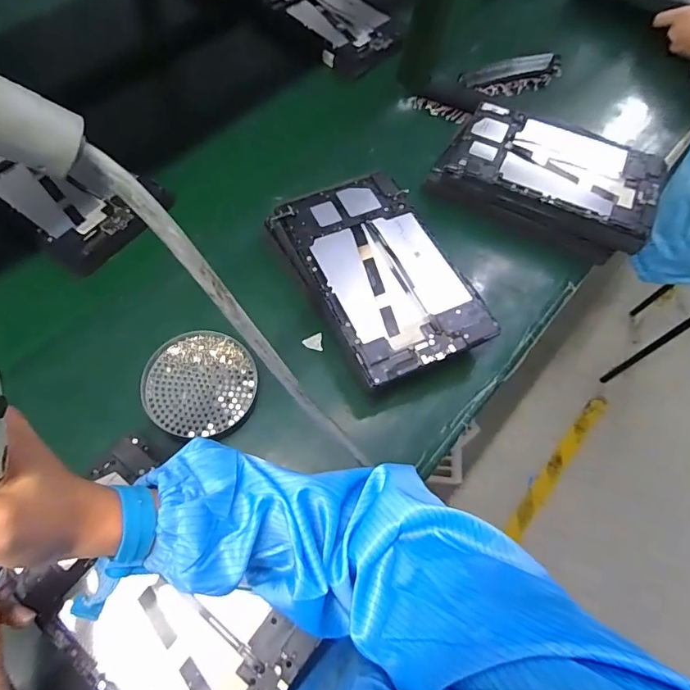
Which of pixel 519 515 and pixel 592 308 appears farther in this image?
pixel 592 308

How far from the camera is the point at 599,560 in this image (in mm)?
1222

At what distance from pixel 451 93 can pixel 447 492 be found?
0.904 metres

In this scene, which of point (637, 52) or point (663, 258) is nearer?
point (637, 52)

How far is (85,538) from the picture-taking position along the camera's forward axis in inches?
9.58

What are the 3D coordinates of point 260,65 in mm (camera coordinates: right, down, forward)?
(-145, -463, 760)

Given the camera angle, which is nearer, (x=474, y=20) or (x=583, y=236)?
(x=583, y=236)

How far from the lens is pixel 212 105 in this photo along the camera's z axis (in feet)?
2.522

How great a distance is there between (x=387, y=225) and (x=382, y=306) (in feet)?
0.353

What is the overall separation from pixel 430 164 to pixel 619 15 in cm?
53.5

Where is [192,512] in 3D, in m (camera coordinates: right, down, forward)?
(-0.094, 0.102, 0.273)

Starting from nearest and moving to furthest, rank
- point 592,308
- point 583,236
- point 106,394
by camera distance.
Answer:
1. point 106,394
2. point 583,236
3. point 592,308

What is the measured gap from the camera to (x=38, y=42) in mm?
803

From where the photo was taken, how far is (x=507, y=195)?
0.592 m

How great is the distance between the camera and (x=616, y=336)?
1456 millimetres

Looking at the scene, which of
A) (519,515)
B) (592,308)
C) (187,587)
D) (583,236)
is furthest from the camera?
(592,308)

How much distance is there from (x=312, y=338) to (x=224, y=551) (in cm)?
26.8

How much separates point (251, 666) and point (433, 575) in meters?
0.176

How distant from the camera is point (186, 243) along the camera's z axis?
0.172m

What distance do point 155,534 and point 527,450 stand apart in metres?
1.165

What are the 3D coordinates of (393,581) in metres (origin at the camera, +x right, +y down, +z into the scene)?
(0.030, 0.156, 0.309)

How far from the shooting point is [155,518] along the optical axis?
0.873ft

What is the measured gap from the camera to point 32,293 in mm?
498
